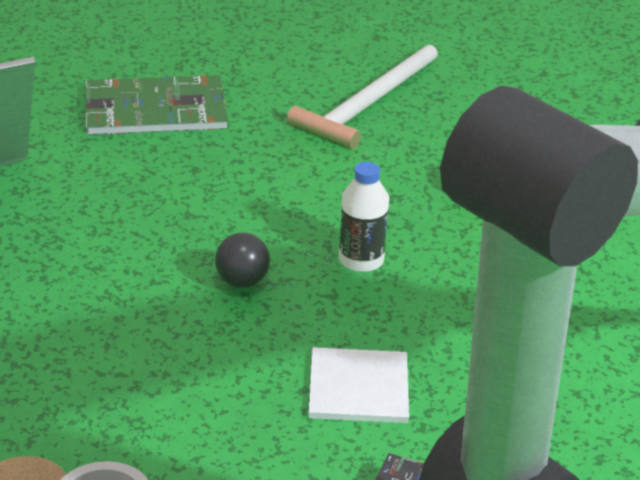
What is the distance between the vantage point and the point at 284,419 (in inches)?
56.88

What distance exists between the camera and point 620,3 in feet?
7.590

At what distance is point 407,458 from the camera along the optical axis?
136.5 centimetres

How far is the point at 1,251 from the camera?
1669mm

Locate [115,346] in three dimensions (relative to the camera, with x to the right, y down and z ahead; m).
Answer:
(-0.233, 0.121, 1.531)

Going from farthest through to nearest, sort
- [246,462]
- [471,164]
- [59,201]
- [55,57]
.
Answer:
1. [55,57]
2. [59,201]
3. [246,462]
4. [471,164]

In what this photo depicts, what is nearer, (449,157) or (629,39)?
(449,157)

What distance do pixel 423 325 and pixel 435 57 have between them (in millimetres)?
654

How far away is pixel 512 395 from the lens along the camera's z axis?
1069 millimetres

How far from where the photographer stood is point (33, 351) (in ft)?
4.983

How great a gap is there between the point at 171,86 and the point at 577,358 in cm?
77.5

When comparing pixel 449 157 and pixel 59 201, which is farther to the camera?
pixel 59 201

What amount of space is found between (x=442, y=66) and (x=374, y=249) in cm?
55.0

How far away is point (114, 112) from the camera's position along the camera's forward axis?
1927mm

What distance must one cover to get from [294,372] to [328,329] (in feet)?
0.283

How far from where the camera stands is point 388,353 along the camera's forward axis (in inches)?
60.09

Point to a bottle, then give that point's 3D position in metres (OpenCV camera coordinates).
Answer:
[363,220], at (0.052, -0.024, 1.619)

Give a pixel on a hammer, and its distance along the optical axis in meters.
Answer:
(358, 102), 1.958 meters

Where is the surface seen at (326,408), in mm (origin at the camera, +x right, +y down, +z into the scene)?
(7, 182, 1449)
